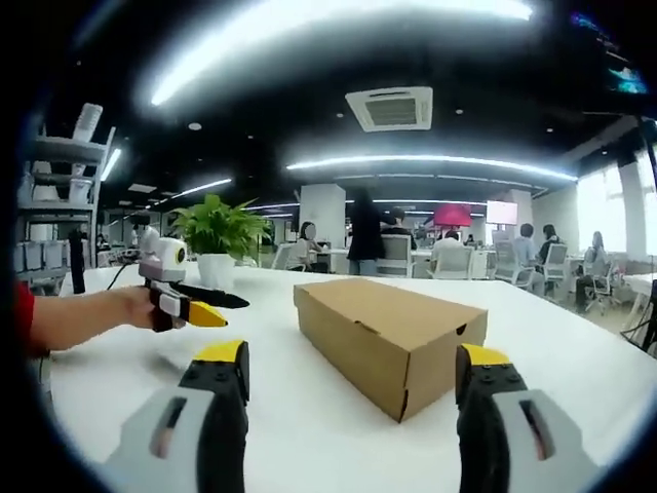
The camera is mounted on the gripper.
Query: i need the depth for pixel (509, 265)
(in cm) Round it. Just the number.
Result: 230
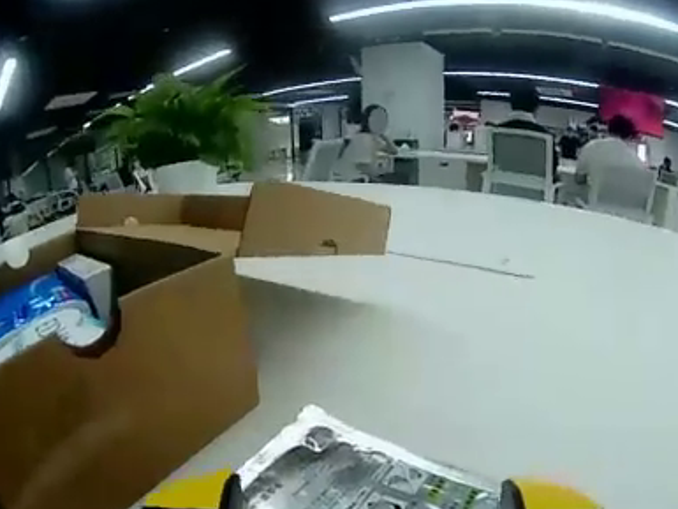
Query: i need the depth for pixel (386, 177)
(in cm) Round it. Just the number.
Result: 346
